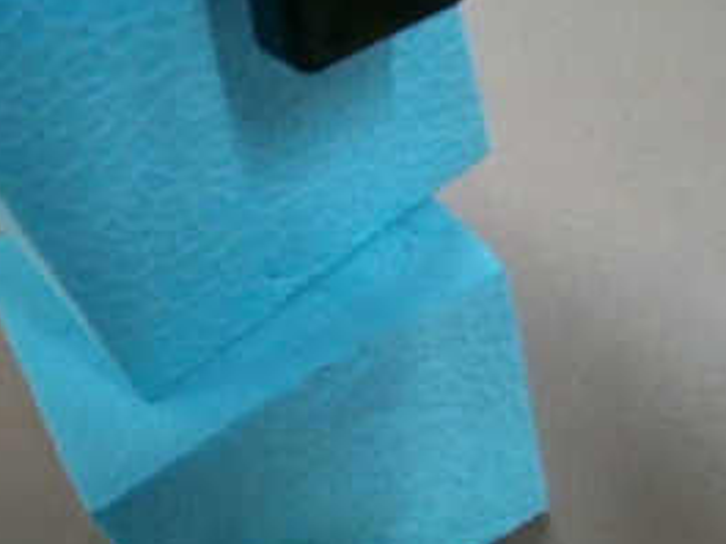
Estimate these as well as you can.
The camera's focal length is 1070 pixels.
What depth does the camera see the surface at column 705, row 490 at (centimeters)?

17.3cm

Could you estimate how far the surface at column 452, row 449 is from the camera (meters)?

0.151m

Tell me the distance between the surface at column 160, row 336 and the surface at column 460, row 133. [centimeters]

4.5cm

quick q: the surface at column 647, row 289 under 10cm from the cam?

No

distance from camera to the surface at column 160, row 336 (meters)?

0.126m

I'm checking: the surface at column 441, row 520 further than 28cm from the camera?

No

